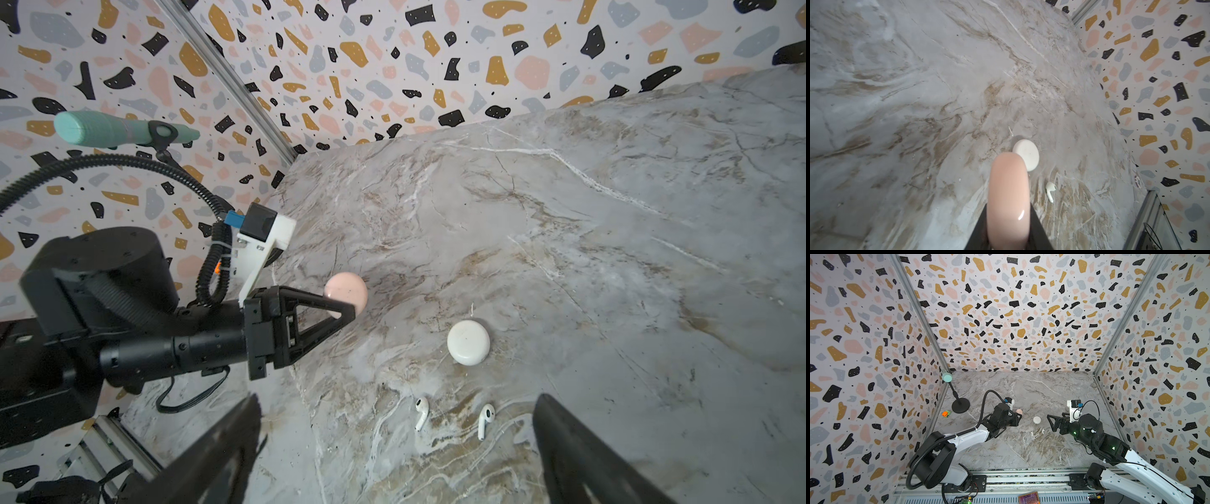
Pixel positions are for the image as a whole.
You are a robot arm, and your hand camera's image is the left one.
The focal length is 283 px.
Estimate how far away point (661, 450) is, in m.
0.236
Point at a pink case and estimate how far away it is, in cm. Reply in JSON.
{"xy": [345, 292], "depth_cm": 31.4}
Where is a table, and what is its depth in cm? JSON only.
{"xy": [611, 261], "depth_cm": 33.5}
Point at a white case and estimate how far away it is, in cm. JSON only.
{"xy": [468, 342], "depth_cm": 32.9}
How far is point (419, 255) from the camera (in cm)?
45.9
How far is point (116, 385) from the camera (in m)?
0.225
